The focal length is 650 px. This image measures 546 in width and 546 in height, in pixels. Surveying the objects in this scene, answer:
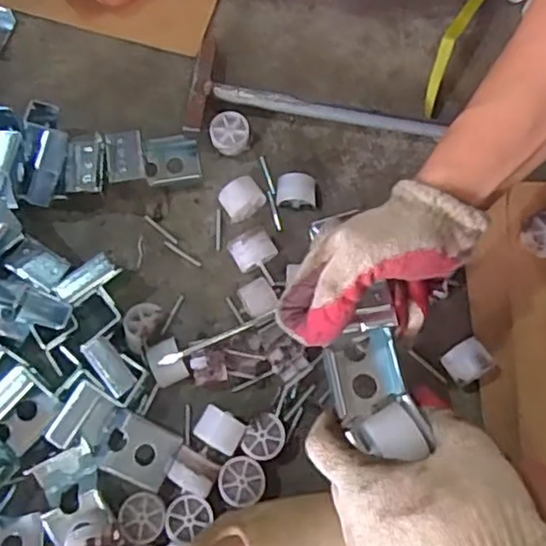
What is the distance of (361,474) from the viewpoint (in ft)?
1.209

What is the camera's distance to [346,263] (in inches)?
15.00

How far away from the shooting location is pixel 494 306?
0.564 metres

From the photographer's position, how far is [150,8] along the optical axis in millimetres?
613

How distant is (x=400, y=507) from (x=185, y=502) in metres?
0.209

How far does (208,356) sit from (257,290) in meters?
0.066

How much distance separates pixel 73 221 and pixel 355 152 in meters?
0.261

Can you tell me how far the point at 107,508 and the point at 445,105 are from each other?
1.457 feet

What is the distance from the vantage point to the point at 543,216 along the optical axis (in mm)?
547

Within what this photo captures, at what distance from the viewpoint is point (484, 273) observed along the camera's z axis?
22.39 inches

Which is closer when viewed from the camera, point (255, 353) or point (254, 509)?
point (254, 509)

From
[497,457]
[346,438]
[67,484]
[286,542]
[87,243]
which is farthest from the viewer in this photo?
[87,243]

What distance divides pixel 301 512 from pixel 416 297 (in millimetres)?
166

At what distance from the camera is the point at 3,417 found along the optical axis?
503 millimetres

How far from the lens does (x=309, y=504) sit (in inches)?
18.59

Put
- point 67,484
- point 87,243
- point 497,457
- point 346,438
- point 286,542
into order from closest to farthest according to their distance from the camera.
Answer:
point 497,457
point 346,438
point 286,542
point 67,484
point 87,243

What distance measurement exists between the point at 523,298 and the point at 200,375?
275 millimetres

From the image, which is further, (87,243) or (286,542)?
(87,243)

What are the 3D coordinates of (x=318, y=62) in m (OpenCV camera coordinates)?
(0.044, -0.201, 0.606)

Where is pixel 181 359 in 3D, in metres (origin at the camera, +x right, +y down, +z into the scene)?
(-0.073, 0.067, 0.529)

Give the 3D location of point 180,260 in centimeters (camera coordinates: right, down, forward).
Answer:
(-8.1, -1.2, 56.6)

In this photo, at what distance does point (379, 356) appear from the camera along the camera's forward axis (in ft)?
1.461
